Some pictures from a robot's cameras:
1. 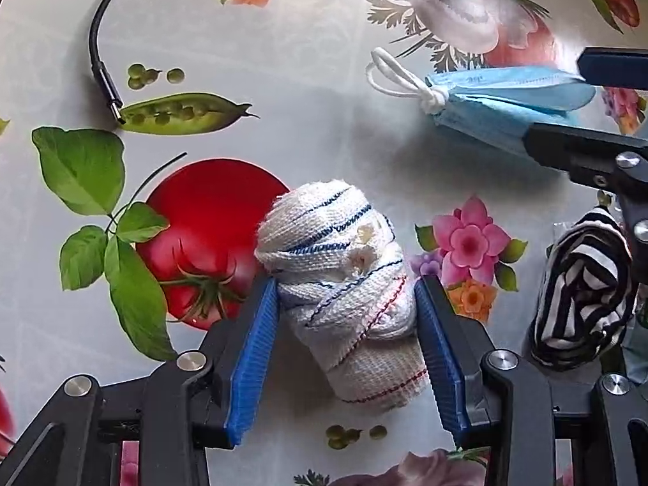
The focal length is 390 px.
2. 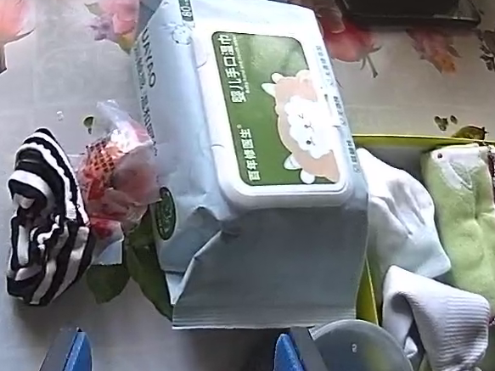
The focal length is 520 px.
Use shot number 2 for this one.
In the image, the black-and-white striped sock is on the left.
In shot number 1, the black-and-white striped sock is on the right.
